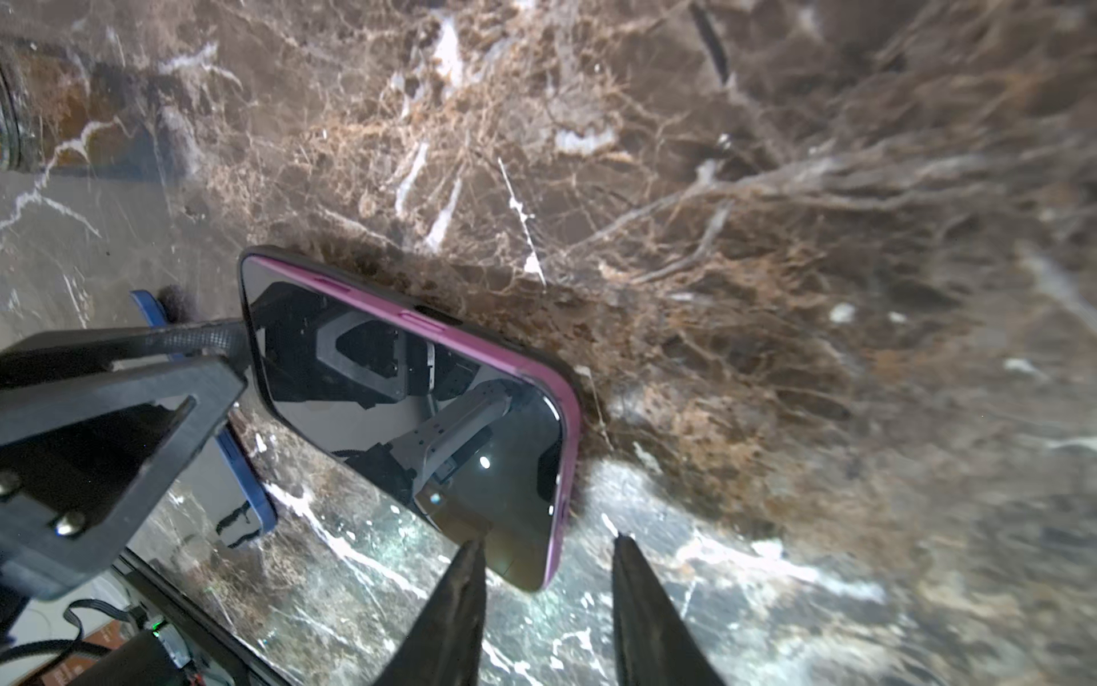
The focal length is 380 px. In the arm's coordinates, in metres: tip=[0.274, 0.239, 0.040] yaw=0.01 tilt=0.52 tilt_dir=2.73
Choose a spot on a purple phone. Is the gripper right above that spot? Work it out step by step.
Purple phone: at (443, 410)
Where the gripper would land: (579, 503)
Error right in the image: about -0.039 m
Error up in the image: about 0.025 m
Image right, in the arm's axes = (cos(yaw), sin(yaw)) = (cos(0.01), sin(0.01)) = (1.000, 0.010)
Image up, in the arm's axes = (-sin(yaw), cos(yaw)) = (-0.010, 1.000)
Move = error right * image right + error up * image up = -0.039 * (1.000, 0.010) + 0.025 * (-0.010, 1.000) = (-0.039, 0.025) m
Target = tip + move = (0.274, 0.239) + (-0.039, 0.025) = (0.235, 0.264) m
Distance to move = sqrt((-0.039)^2 + 0.025^2) = 0.046 m
Lined up (within 0.02 m)? 0.046 >= 0.02, so no
